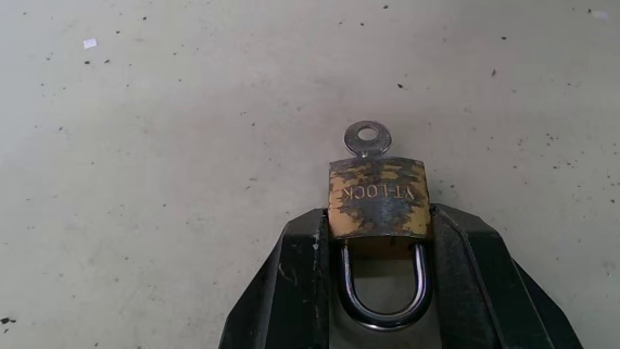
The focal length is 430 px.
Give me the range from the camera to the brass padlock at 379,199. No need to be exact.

That's 9 centimeters.

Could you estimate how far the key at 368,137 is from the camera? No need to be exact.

Looks like 11 centimeters.

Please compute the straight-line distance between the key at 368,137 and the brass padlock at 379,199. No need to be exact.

It comes to 2 centimeters.

